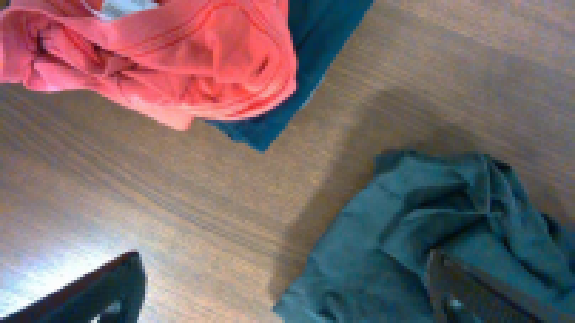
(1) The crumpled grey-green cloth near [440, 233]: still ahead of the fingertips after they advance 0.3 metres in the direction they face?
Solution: no
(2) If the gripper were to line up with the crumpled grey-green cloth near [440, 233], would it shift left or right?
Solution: right
